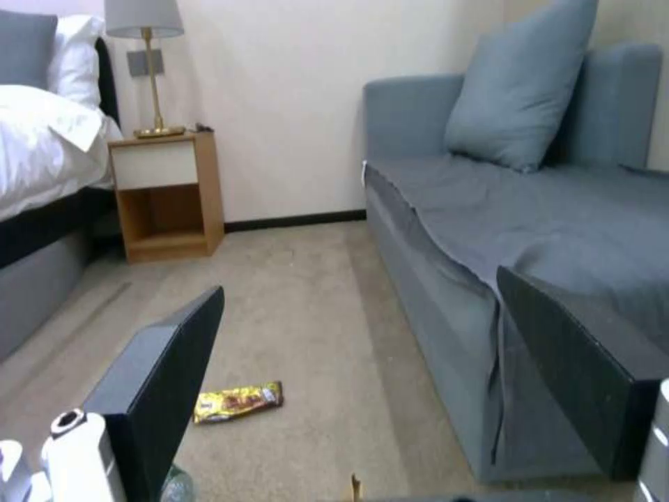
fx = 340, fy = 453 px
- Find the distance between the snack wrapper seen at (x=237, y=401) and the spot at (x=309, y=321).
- Around 0.35 m.
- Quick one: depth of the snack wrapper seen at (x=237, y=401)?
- The snack wrapper seen at (x=237, y=401) sits about 0.78 m away.
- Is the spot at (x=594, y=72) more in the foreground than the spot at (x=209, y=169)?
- Yes.
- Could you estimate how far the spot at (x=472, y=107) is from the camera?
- About 1.41 m from the camera.
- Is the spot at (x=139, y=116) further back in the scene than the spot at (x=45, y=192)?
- Yes.
